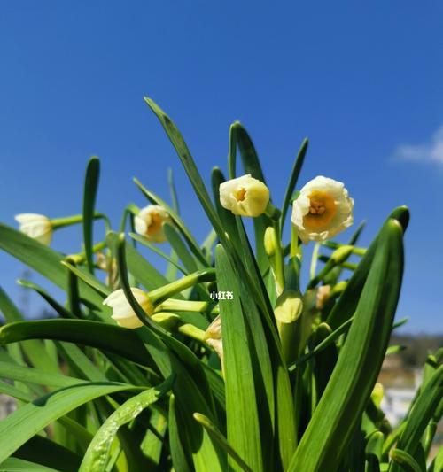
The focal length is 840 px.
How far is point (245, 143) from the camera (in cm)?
58.8
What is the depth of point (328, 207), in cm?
51.8
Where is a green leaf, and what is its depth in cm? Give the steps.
Location: (356, 359)
Endpoints: (314, 471), (400, 227)
Apparent span = √((400 − 314)² + (471 − 227)²) = 259 px
Actual span ≈ 13.2 cm
Depth = focal length × actual span / apparent span = 840 × 13.2 / 259 = 42.8 cm
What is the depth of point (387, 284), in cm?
40.9
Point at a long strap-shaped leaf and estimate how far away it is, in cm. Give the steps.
Location: (238, 371)
Endpoints: (219, 245), (254, 470)
Apparent span = √((254 − 219)² + (470 − 245)²) = 228 px
Actual span ≈ 12.8 cm
Depth = focal length × actual span / apparent span = 840 × 12.8 / 228 = 47.2 cm
